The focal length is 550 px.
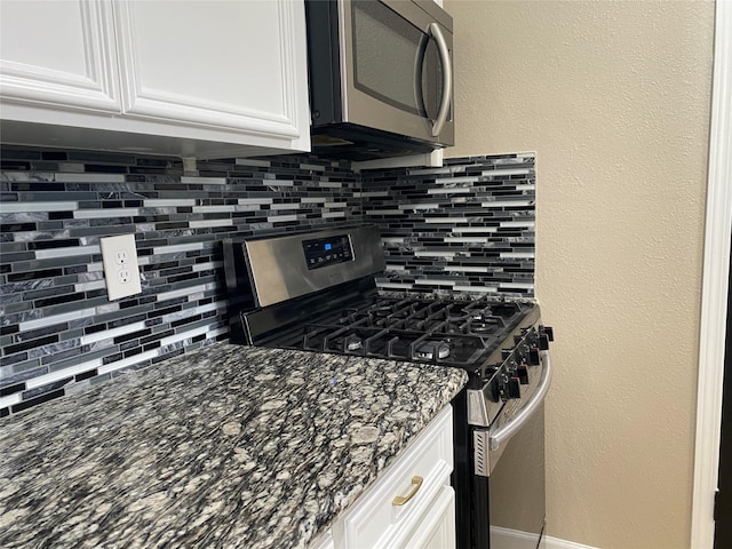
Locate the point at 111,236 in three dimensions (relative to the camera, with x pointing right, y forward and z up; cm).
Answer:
(-51, 110, 8)

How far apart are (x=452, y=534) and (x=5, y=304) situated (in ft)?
3.05

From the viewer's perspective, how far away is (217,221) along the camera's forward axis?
4.51 feet

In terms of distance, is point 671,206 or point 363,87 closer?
point 363,87

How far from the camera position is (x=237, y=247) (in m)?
1.33

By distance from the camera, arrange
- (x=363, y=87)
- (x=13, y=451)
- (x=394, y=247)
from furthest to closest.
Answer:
(x=394, y=247), (x=363, y=87), (x=13, y=451)

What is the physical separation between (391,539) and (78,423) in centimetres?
55

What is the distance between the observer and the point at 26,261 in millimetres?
956

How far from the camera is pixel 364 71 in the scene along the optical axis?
1.25 metres

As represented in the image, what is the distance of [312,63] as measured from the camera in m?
1.20

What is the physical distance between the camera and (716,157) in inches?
60.0

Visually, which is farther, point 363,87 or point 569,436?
point 569,436

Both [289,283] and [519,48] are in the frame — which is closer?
[289,283]

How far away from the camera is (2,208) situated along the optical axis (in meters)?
0.92

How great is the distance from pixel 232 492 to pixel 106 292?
595 mm

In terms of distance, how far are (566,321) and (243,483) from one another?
4.46 ft

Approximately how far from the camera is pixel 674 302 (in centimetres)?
163

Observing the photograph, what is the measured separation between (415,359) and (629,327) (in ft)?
2.94

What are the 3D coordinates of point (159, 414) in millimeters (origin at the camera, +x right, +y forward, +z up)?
(-355, 940, -241)

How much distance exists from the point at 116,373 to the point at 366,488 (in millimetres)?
643

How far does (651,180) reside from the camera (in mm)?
1619

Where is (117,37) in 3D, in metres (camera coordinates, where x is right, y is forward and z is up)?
(-0.34, 0.76, 0.33)

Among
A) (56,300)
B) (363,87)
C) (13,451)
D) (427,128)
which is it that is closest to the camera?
(13,451)
